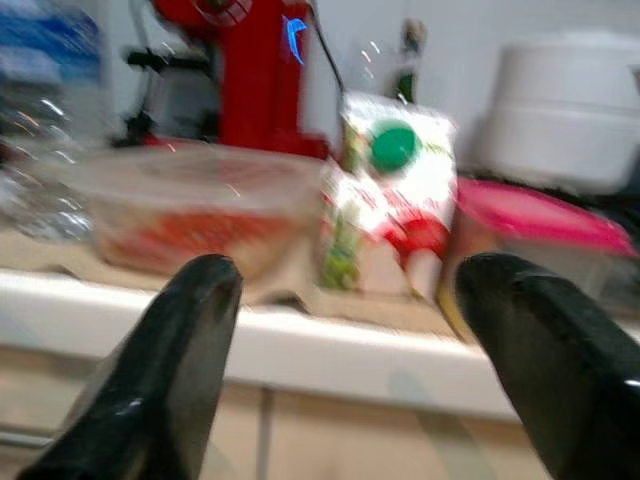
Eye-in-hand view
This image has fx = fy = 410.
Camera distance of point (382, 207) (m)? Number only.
0.198
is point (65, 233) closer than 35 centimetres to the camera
yes
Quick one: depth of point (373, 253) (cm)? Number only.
20.0
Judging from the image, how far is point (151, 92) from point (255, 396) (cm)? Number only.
59.3
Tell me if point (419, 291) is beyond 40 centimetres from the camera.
no
